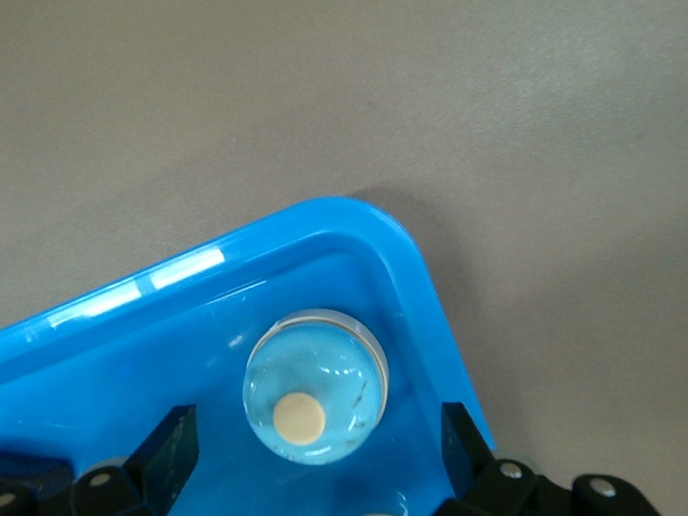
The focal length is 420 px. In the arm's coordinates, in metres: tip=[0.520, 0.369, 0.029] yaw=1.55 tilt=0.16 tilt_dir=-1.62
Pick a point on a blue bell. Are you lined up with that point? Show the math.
Blue bell: pixel (315, 386)
Spot straight below the gripper: (319, 411)
Error right in the image: about 0.002 m
Error up in the image: about 0.016 m
Image right, in the arm's axes = (cos(yaw), sin(yaw)) = (cos(1.55), sin(1.55)) = (0.021, 1.000)
Image up, in the arm's axes = (-sin(yaw), cos(yaw)) = (-1.000, 0.021)
Move = error right * image right + error up * image up = 0.002 * (0.021, 1.000) + 0.016 * (-1.000, 0.021) = (-0.016, 0.002) m
New position = tip + move = (0.520, 0.369) + (-0.016, 0.002) = (0.504, 0.371) m
Length of the move = sqrt((-0.016)^2 + 0.002^2) = 0.016 m
Lined up (within 0.02 m)? 0.016 < 0.02, so yes
